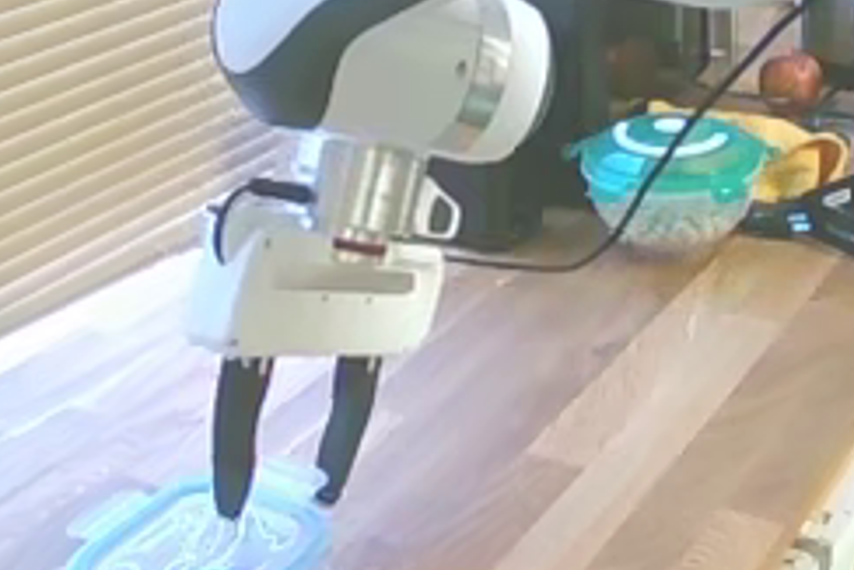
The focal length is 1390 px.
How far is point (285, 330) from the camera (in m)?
0.773
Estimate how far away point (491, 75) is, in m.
0.698
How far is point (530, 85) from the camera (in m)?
0.712
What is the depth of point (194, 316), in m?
0.741
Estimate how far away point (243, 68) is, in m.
0.657
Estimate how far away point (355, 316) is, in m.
0.826
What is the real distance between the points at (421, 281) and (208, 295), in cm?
17.6
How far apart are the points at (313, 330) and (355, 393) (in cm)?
7.9
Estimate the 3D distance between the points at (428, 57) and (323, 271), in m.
0.171
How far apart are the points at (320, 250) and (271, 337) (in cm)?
5.8
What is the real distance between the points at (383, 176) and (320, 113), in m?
0.116
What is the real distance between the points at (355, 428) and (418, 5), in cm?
34.4
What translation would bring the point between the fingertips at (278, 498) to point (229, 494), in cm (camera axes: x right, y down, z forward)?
-2.1, -0.9, -4.3
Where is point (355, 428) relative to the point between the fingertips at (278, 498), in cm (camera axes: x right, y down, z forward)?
4.3, -3.9, 3.0
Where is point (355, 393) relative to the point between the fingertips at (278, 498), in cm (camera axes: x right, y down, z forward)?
4.4, -6.2, 2.3
